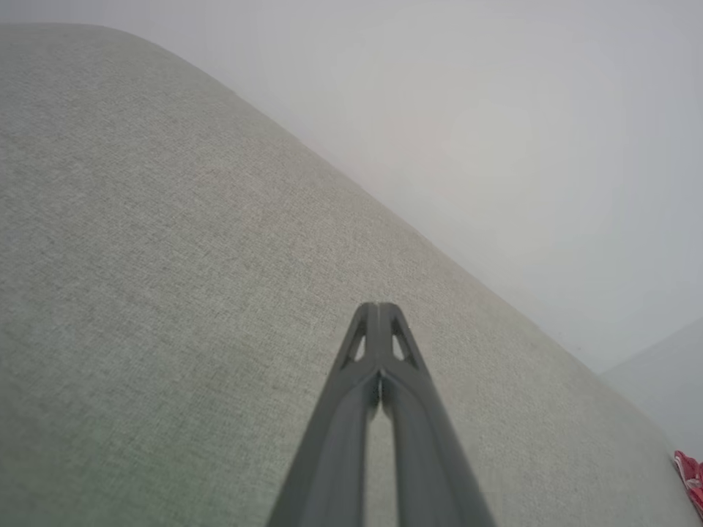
(1) How far back from the lens is pixel column 114, row 290?
Solution: It's roughly 0.182 m from the lens.
(2) How far back from the lens is pixel column 68, row 81?
Solution: It's roughly 0.277 m from the lens.
(3) How far back from the lens is pixel column 545, row 134?
Solution: It's roughly 0.510 m from the lens.
